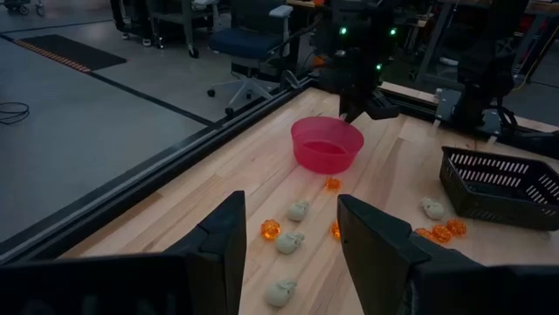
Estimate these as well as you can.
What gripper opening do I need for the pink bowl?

Around 0.111 m, I'd say.

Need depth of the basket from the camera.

Around 0.450 m.

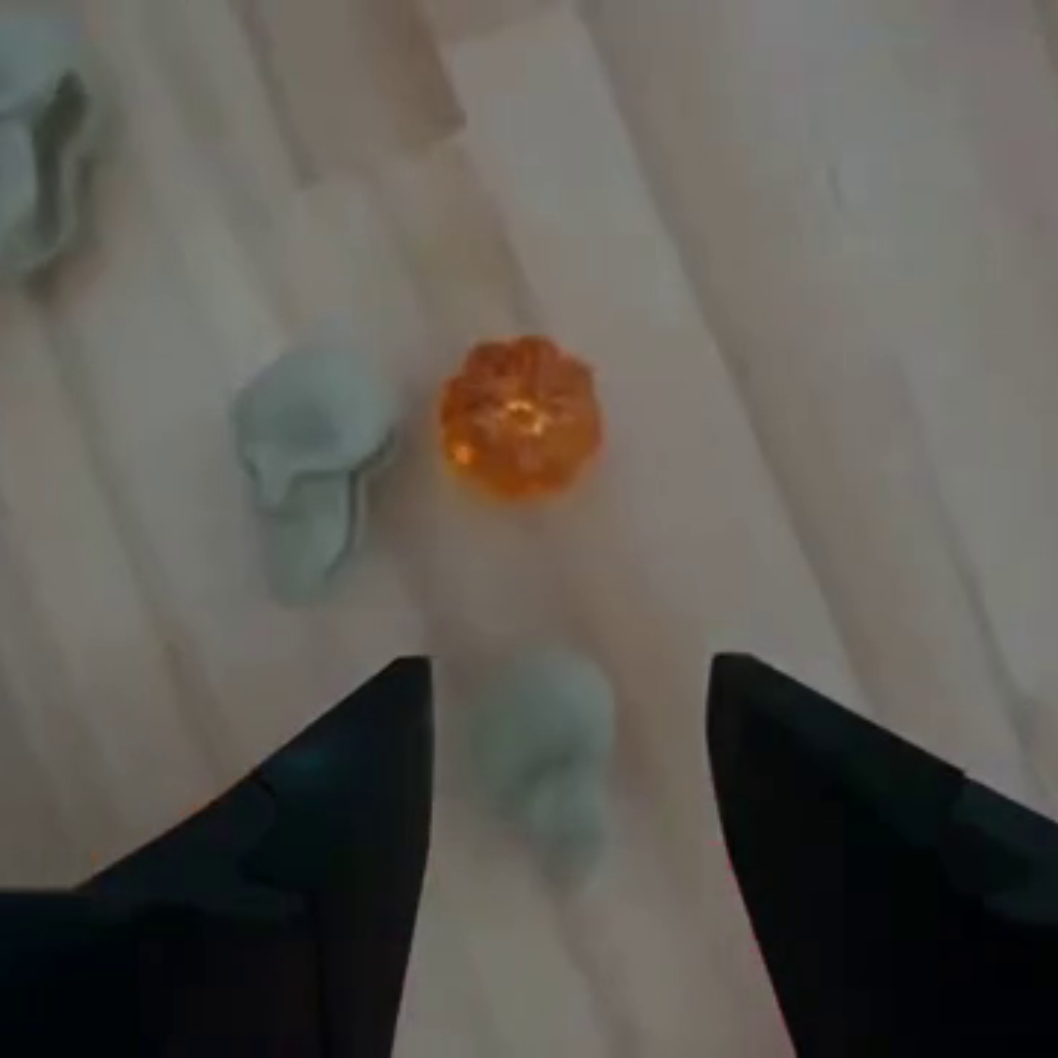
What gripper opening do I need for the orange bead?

Around 0.022 m, I'd say.

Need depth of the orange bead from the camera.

Around 0.131 m.

